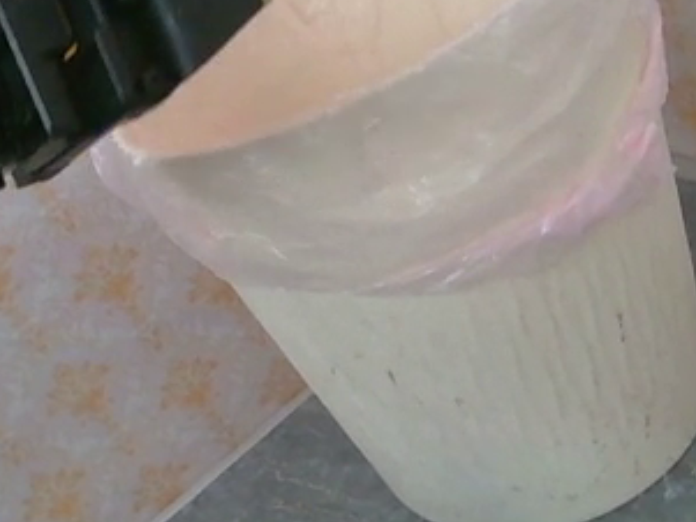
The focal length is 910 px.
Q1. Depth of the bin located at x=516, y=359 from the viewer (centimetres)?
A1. About 43.3 centimetres from the camera.

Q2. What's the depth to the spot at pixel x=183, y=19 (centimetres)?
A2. Looks like 25.2 centimetres.

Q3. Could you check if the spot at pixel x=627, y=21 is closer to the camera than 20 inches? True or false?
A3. True.

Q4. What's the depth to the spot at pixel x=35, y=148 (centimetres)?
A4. Roughly 26.2 centimetres.

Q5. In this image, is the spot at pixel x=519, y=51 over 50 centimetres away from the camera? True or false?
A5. False.

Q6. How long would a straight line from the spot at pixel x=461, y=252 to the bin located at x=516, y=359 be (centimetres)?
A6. Roughly 7.4 centimetres.

